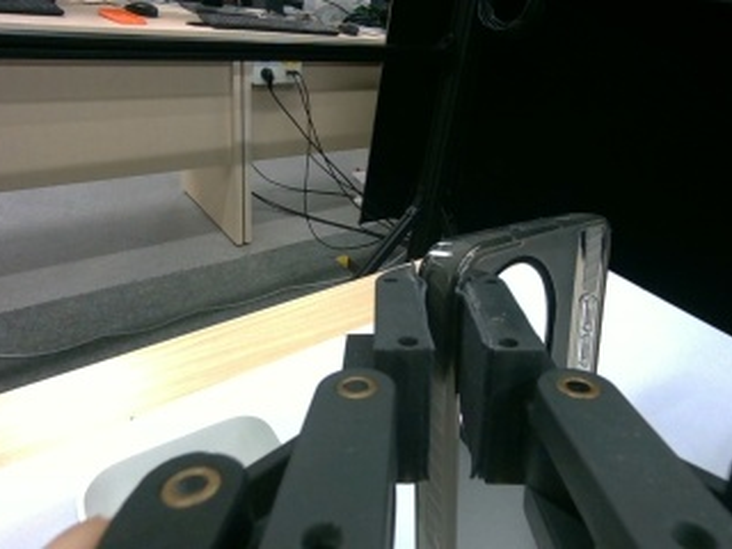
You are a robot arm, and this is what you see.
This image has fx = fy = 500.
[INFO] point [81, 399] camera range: 432mm.
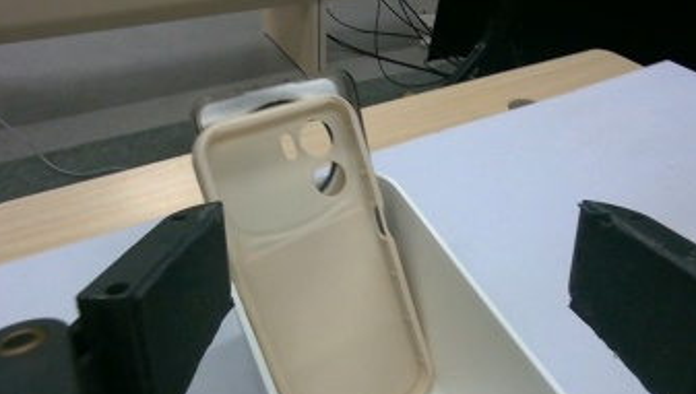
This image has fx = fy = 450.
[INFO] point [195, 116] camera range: 192mm.
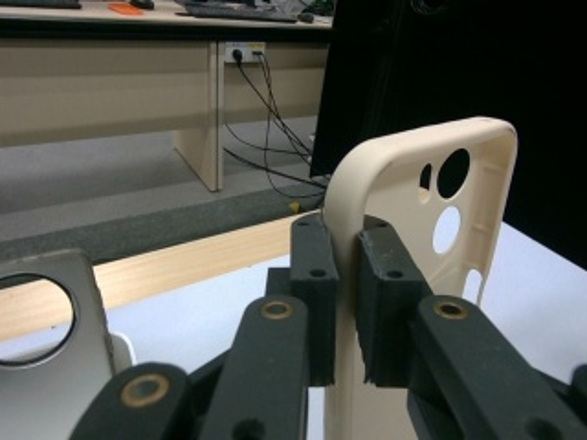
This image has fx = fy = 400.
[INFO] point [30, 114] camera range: 1386mm.
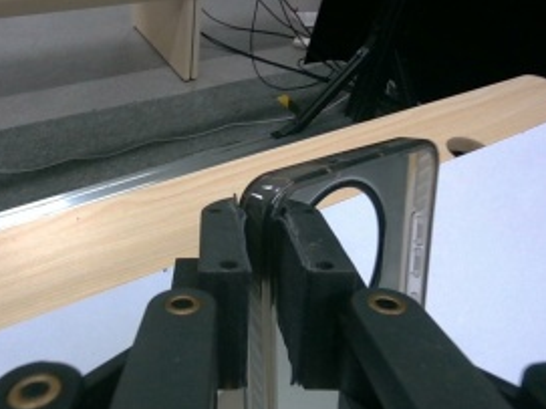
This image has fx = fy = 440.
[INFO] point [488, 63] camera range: 1255mm.
